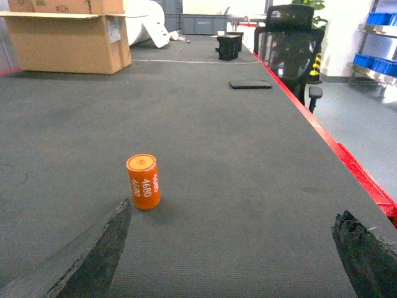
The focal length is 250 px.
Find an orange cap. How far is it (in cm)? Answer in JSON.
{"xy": [143, 182], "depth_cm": 37.1}
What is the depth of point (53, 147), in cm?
57.2
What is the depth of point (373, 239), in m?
0.080
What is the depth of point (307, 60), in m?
1.789
